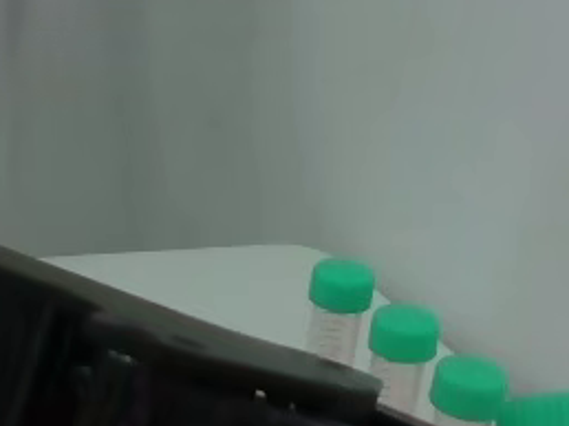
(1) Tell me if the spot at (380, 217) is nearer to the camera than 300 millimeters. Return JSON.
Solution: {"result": false}
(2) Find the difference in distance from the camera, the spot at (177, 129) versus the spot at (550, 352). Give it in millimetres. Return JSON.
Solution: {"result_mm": 291}
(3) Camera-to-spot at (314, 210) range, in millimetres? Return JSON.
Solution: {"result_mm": 773}
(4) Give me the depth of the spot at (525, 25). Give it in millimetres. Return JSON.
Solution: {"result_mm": 609}
